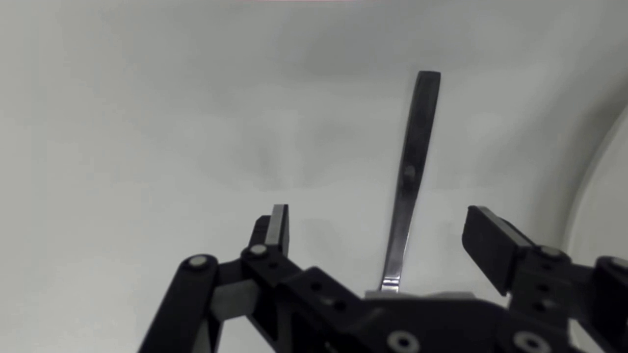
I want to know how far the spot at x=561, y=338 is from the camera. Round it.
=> Maybe 7cm.
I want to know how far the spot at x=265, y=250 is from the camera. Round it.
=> Maybe 11cm.
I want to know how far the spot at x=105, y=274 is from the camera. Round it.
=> Maybe 19cm.
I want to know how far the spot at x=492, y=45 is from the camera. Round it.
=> Maybe 15cm.
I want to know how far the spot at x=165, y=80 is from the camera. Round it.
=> Maybe 15cm.
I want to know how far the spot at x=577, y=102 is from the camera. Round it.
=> Maybe 16cm.
